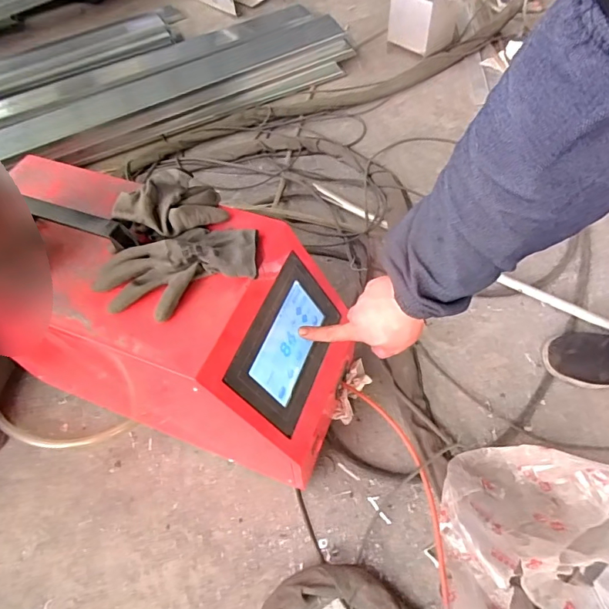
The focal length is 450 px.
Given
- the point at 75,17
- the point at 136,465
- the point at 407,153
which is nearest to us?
the point at 136,465

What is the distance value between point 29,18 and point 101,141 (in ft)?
3.089

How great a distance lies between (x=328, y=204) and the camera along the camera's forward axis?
1088mm

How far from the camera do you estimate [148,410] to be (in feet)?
2.826

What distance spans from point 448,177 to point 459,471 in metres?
0.501

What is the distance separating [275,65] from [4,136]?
2.563 feet

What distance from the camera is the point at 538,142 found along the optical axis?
286mm

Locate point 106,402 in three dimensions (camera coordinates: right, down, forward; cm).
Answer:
(-37.9, 18.8, 85.5)

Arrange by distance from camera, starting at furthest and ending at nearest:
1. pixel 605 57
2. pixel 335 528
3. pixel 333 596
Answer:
pixel 335 528, pixel 333 596, pixel 605 57

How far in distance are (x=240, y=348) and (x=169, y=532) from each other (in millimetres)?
401

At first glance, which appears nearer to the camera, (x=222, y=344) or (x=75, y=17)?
(x=222, y=344)

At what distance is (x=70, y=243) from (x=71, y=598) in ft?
1.785

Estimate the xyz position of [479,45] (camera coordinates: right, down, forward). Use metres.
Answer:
(0.544, -0.802, 1.383)

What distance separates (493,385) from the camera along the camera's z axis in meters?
0.831

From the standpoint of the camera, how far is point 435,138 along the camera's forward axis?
48.20 inches

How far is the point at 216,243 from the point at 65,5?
1.774m

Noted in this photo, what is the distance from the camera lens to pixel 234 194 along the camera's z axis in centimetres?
115.5

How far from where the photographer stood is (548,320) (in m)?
0.887

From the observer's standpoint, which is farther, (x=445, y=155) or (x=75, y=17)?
(x=75, y=17)

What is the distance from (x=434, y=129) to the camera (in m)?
1.241

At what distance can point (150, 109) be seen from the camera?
1243mm

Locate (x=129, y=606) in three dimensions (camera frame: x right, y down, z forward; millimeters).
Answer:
(-266, 459, 679)

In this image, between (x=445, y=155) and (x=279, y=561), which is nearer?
(x=279, y=561)
